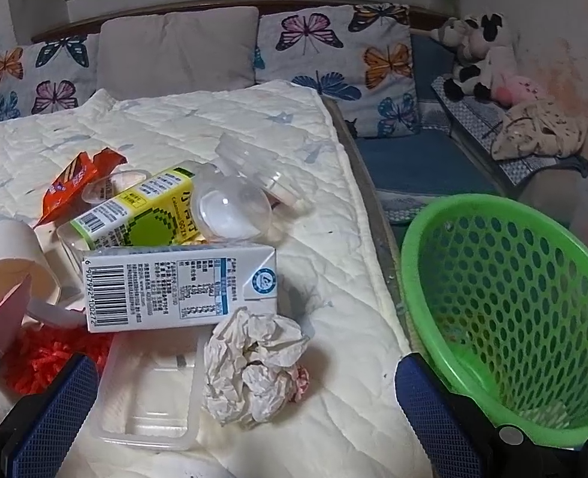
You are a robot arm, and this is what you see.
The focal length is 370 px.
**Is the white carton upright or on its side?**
The carton is lying on its side.

**At what distance from the camera does the spot at pixel (x=238, y=215) appear (mm)? Return JSON.**
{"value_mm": 272}

**Estimate the distance from the camera to the milk carton @ (x=177, y=291). Report lengths in mm. Return JSON.**
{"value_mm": 187}

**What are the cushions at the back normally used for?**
Resting or leaning on

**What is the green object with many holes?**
It is a green plastic basket.

**Can you tell how far the crumpled tissue @ (x=255, y=369) is from the camera (mm)? Return JSON.**
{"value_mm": 178}

